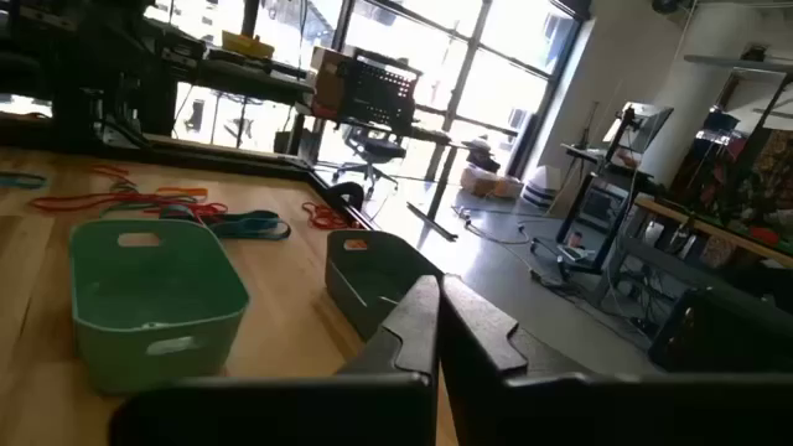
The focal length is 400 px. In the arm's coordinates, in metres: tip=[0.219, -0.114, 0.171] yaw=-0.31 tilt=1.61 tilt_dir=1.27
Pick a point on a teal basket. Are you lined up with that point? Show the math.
Teal basket: at (157, 289)
Spot straight below the gripper: below the picture
Offset right in the picture ≈ -0.187 m
Offset up in the picture ≈ 0.226 m
Picture right, in the arm's axes = (cos(yaw), sin(yaw)) = (cos(-0.31), sin(-0.31)) = (0.952, -0.305)
Picture up, in the arm's axes = (-sin(yaw), cos(yaw)) = (0.305, 0.952)
Move = offset right × picture right + offset up × picture up = -0.187 × (0.952, -0.305) + 0.226 × (0.305, 0.952) = (-0.109, 0.272) m
New position = tip + move = (0.219, -0.114) + (-0.109, 0.272) = (0.110, 0.158) m
Distance to move = √((-0.109)² + 0.272²) = 0.293 m
Lined up (within 0.02 m)? 0.293 ≥ 0.02, so no
